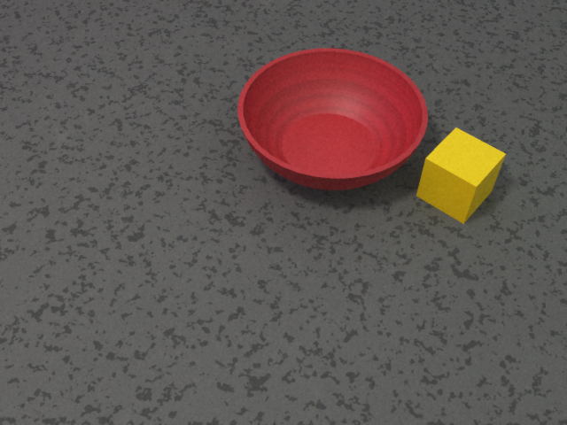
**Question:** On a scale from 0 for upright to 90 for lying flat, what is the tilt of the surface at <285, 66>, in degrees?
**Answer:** 15°.

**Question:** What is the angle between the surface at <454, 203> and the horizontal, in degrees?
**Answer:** 90°.

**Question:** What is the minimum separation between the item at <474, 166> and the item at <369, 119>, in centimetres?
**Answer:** 0.7 centimeters.

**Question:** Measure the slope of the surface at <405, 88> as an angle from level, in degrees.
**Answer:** 75°.

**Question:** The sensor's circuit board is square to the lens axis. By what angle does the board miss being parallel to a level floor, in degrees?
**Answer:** 39°.

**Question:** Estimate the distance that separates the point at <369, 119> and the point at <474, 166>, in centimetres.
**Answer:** 8.1 centimeters.

